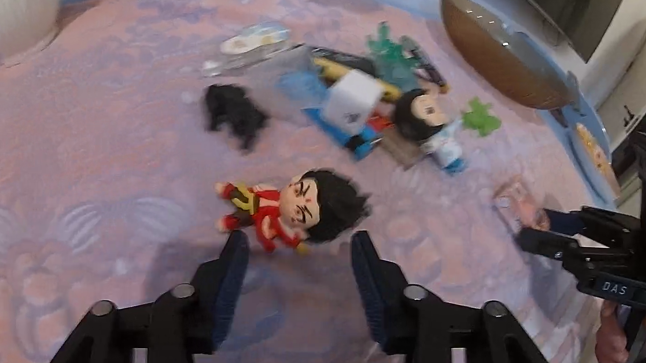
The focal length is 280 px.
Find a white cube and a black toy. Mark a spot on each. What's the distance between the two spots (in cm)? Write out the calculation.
White cube: pixel (353, 101), depth ≈ 15.4 cm
Black toy: pixel (234, 115), depth ≈ 15.1 cm
Gap in the image plane ≈ 6.7 cm
Depth gap = 15.4 − 15.1 = 0.3 cm
Total distance = √(gap in the image plane² + depth gap²) = √(6.7² + 0.3²) = 6.7 cm
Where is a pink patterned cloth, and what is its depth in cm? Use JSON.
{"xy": [69, 180], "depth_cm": 11.7}
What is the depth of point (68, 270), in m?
0.092
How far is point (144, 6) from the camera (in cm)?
22.3
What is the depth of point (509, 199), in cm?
19.3
